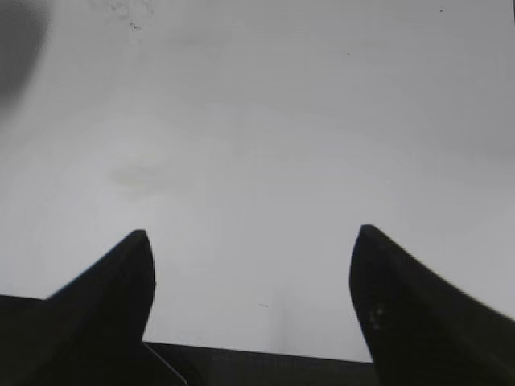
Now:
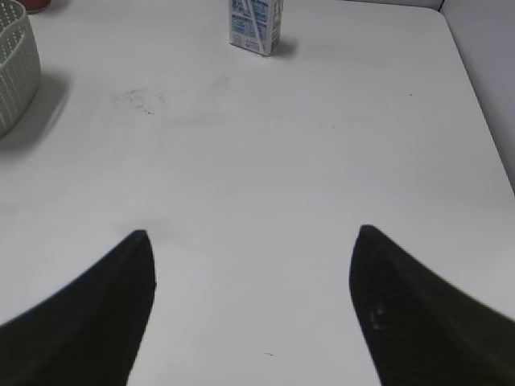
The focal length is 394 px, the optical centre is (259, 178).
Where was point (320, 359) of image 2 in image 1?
[308, 310]
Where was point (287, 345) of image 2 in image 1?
[279, 296]
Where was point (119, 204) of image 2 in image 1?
[110, 146]
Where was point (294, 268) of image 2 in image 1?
[289, 222]
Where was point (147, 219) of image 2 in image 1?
[140, 165]
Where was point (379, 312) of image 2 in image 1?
on the gripper
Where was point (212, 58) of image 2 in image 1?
out of view
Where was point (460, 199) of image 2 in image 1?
[467, 148]
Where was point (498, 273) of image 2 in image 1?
[489, 230]
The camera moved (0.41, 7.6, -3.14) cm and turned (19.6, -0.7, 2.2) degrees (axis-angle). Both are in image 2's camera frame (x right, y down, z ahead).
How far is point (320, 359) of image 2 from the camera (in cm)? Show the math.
Same point in image 1: (308, 310)
Lens distortion: small
Corrected for the turn = (308, 310) rotated by (-19.6, 0.7, -2.2) degrees = (333, 485)
Shift in y = 485 - 359 = 126 px
Pixels from centre = 485 - 178 = 307 px
Depth = (focal length × move down - pixels from centre × move ahead) / shift = (394 × 7.6 - 307 × (-3.14)) / 126 = (2994.4 - (-963.98)) / 126 = 3958.38 / 126 = 31.4 cm
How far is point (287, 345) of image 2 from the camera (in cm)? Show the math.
Same point in image 1: (279, 296)
Lens distortion: small
Corrected for the turn = (279, 296) rotated by (-19.6, 0.7, -2.2) degrees = (296, 466)
Shift in y = 466 - 345 = 121 px
Pixels from centre = 466 - 178 = 288 px
Depth = (focal length × move down - pixels from centre × move ahead) / shift = (394 × 7.6 - 288 × (-3.14)) / 121 = (2994.4 - (-904.32)) / 121 = 3898.72 / 121 = 32.2 cm
